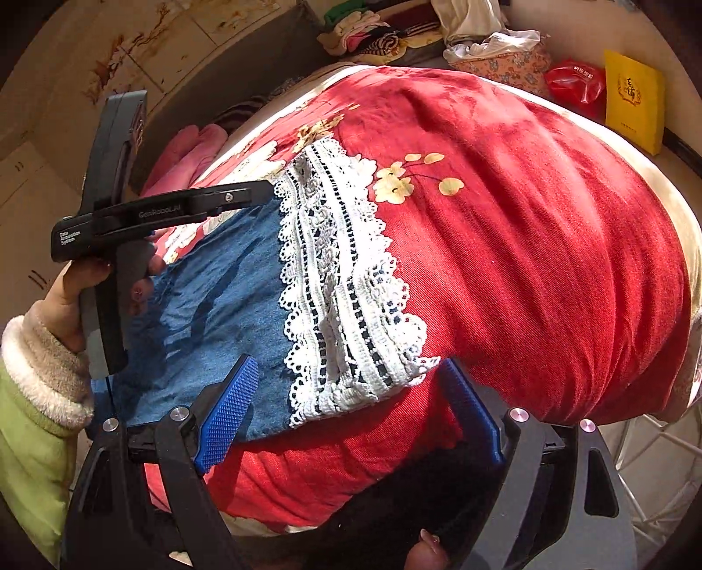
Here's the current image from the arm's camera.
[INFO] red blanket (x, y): (x=527, y=246)
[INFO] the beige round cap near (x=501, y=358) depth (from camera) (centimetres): No beige round cap visible.
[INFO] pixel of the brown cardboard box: Not visible.
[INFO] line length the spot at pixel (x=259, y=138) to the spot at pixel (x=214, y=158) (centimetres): 69
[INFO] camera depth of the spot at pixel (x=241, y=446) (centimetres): 14
